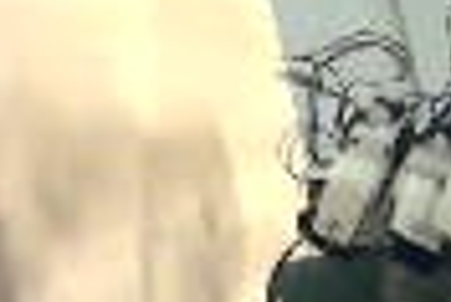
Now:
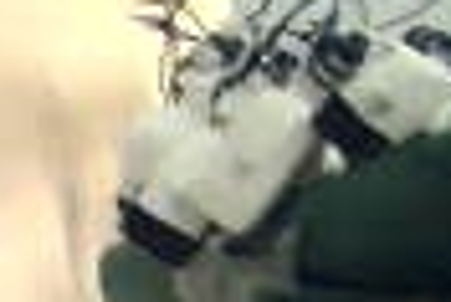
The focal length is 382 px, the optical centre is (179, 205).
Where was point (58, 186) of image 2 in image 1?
[135, 220]
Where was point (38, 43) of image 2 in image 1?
[109, 82]
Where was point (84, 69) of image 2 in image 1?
[151, 106]
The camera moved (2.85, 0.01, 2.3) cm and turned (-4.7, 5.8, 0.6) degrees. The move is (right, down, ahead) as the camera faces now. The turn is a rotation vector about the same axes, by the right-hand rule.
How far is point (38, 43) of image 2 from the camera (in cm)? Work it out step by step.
Same point in image 1: (109, 82)
Lens distortion: too large to triangulate
Depth ≈ 38.8 cm
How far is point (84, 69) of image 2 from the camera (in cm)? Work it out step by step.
Same point in image 1: (151, 106)
Lens distortion: too large to triangulate
Depth ≈ 43.6 cm
